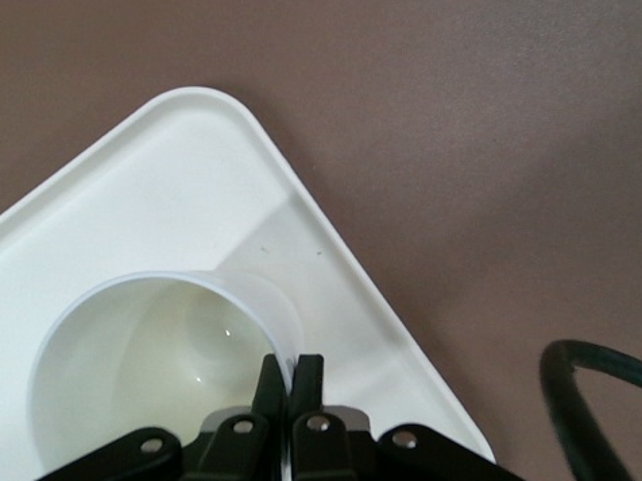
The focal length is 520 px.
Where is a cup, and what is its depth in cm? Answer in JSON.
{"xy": [163, 348], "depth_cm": 21.4}
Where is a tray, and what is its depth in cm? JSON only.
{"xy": [184, 189], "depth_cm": 22.7}
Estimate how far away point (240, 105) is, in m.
0.217
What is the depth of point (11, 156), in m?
0.237
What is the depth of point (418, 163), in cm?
22.2
